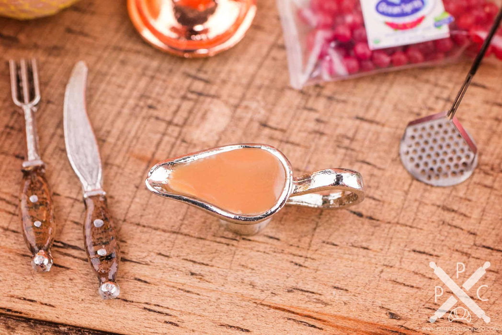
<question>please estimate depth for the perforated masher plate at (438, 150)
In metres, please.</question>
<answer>0.089 m</answer>
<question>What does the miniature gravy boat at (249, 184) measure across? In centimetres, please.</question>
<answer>1.0 cm</answer>
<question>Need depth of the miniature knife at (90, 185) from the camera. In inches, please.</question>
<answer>3.3 in</answer>
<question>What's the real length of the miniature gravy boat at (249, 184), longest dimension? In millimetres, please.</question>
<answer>23 mm</answer>
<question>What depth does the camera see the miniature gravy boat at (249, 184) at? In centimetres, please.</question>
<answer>7.8 cm</answer>
